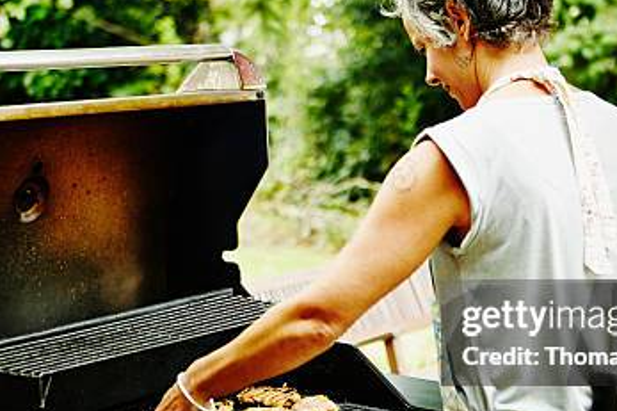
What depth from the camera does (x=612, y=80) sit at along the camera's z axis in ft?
28.9

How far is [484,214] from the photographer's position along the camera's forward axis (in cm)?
184

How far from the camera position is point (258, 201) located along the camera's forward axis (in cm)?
1033

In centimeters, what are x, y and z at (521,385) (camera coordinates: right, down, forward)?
(33, 28, 193)

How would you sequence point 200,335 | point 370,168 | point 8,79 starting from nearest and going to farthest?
point 200,335 < point 8,79 < point 370,168

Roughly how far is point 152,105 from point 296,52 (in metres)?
7.91

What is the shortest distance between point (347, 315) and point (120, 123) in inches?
40.1

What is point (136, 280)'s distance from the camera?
9.24ft

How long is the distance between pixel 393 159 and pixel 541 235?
28.1 feet

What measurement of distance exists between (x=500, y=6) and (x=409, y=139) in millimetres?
8254

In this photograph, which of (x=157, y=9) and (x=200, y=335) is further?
(x=157, y=9)

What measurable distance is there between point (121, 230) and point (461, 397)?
1.06 meters

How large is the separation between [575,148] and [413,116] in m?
8.03

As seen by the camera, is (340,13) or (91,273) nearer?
(91,273)

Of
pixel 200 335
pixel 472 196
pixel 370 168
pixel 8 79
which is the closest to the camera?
pixel 472 196

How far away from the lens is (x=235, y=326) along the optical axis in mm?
2568

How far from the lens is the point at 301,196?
10248 mm

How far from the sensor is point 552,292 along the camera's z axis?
6.29ft

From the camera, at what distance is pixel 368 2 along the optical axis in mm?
9530

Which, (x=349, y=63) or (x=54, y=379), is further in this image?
(x=349, y=63)

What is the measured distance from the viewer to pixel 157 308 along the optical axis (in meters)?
2.74

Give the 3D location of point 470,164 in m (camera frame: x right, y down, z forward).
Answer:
(0.24, -0.06, 1.82)

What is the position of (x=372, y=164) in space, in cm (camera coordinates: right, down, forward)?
(53, -34, 1026)
